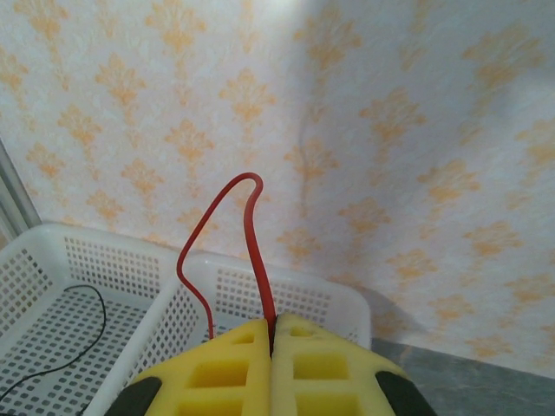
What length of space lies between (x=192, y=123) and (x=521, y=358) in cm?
54.5

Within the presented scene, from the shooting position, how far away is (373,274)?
1.476 feet

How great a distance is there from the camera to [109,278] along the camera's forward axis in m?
0.54

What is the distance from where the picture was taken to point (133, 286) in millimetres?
537

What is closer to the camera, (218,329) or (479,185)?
(479,185)

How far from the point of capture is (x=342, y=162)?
14.34 inches

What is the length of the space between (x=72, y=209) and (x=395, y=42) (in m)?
0.49

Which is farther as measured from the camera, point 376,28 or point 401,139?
point 401,139

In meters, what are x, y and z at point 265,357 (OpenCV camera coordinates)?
(-0.002, 0.030, 0.069)

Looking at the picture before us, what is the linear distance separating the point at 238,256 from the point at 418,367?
11.94 inches

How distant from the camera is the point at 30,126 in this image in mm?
431

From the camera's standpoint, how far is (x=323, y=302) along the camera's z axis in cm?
47.1

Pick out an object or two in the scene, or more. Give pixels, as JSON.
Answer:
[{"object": "single red wire", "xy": [245, 176]}, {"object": "lone black wire", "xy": [104, 315]}]

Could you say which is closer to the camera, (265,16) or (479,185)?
(265,16)

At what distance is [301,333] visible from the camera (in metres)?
0.08

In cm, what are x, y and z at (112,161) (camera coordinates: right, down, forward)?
(-20.7, -6.1, 43.7)

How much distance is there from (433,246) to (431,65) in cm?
20.9

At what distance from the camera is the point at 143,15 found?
31.8 centimetres
